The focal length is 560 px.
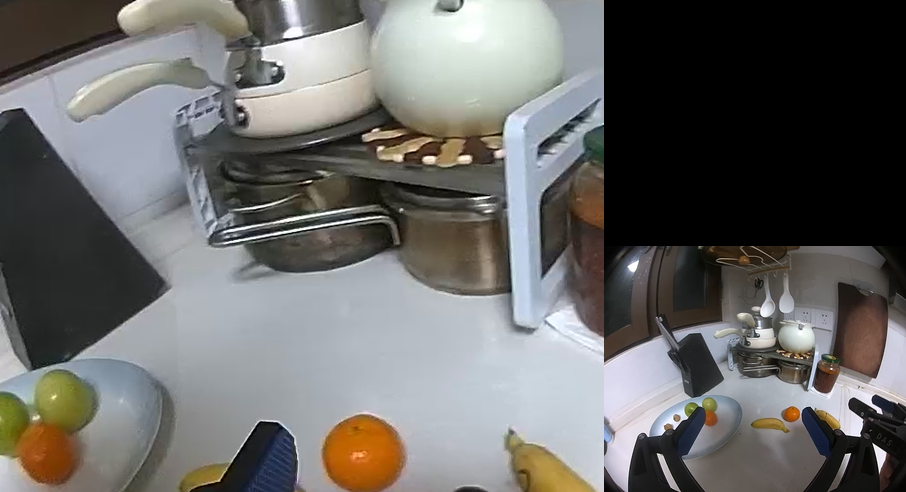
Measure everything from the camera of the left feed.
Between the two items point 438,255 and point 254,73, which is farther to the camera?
point 254,73

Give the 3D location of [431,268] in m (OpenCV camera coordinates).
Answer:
(0.110, 0.019, 0.471)

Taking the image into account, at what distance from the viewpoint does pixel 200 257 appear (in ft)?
2.13

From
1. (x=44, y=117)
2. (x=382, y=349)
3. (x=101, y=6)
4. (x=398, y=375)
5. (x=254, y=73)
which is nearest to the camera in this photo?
(x=398, y=375)

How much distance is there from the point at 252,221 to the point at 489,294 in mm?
227

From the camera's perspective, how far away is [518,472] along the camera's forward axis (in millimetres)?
275

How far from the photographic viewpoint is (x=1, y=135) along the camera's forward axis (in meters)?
0.43

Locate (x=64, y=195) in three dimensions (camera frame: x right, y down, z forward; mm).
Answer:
(-222, -48, 486)

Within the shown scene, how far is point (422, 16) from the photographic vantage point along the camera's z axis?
38.0 cm

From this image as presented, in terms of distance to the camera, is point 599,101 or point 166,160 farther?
point 166,160

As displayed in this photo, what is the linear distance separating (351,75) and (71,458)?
0.39 m

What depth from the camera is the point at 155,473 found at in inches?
14.31

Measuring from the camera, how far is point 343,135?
1.571 feet

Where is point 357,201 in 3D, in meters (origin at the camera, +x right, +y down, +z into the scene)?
(0.050, -0.040, 0.514)

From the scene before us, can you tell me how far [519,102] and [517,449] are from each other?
0.814ft

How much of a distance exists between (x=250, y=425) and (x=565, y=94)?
323 millimetres

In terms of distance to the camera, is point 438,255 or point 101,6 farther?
point 101,6

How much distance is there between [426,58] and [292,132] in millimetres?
158

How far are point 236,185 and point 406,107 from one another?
0.19 m

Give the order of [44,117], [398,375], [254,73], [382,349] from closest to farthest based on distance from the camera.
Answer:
1. [398,375]
2. [382,349]
3. [254,73]
4. [44,117]

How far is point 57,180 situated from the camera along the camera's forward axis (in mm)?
479

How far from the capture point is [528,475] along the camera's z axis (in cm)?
26.1

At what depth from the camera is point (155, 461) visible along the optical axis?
37.5cm
